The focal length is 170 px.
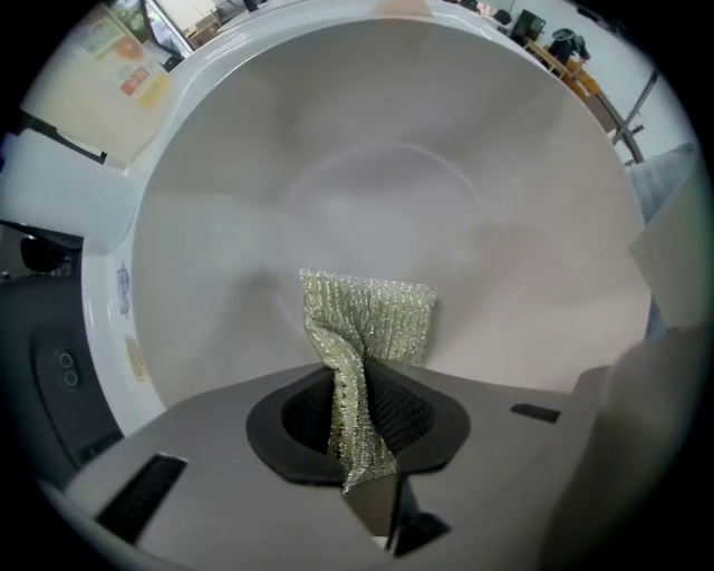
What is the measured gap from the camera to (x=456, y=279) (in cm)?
12.5

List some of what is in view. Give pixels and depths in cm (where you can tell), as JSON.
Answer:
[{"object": "pan", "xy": [447, 156], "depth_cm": 11.9}, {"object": "scrubber", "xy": [368, 317]}]

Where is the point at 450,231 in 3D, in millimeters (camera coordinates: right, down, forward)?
(78, -41, 125)

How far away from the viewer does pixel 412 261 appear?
0.129 m

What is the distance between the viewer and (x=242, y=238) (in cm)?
12.5

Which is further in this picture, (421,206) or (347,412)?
(421,206)

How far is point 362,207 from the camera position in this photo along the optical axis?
13.3cm

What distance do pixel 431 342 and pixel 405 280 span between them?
6.2 cm

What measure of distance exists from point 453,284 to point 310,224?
5.04 inches

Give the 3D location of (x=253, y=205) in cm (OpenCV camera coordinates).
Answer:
(-8.6, -6.4, 12.4)

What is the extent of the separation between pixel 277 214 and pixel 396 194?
102mm

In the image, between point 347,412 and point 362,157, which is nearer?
point 347,412

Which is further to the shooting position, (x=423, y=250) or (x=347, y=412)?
(x=423, y=250)

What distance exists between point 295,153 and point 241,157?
4.5cm

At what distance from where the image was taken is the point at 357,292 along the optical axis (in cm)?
11.3

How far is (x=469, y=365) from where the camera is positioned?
12.6 centimetres

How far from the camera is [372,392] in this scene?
0.292 feet

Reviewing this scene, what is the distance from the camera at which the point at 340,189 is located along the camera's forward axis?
13.2 centimetres
